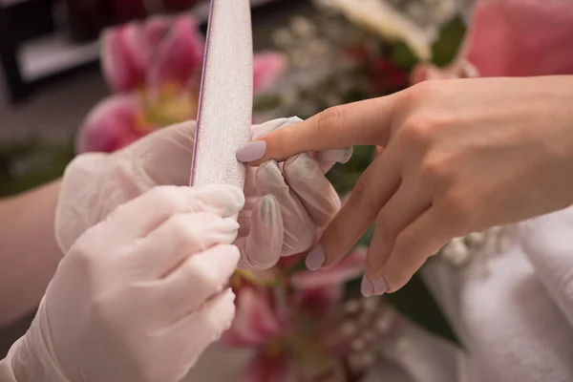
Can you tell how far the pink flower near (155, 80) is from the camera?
about 54.7 cm
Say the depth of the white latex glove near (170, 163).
about 42.4 cm
